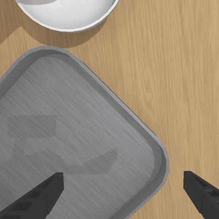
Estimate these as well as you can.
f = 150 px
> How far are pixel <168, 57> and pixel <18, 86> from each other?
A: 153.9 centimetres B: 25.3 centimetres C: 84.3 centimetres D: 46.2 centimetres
B
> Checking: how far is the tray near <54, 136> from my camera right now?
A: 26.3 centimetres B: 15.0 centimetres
A
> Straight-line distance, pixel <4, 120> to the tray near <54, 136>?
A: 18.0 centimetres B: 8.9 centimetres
B
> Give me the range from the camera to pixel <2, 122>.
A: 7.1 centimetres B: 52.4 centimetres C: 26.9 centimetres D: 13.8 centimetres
C
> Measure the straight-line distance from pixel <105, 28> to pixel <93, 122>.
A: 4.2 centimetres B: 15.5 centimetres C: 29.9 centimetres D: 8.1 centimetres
B
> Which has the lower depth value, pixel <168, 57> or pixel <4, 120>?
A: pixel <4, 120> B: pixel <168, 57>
B
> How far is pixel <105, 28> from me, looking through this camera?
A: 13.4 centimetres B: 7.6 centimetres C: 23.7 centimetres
C
